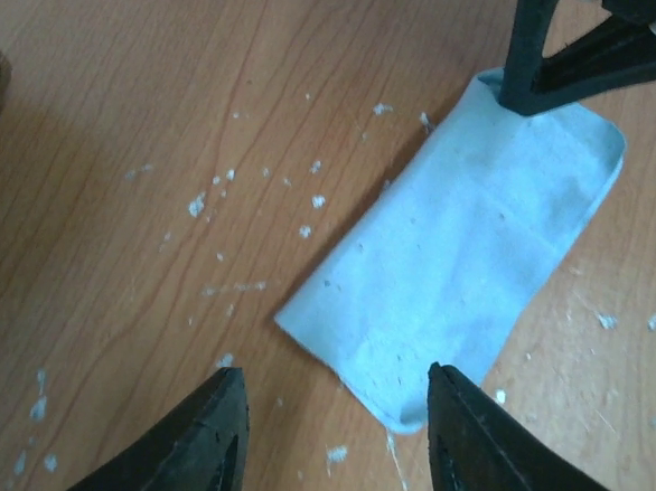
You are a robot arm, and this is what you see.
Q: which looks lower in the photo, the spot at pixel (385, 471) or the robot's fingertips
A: The spot at pixel (385, 471).
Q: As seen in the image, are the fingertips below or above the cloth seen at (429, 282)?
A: Below.
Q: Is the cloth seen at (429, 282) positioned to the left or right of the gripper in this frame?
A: Right.
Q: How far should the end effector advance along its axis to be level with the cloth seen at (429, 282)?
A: Around 60 millimetres.
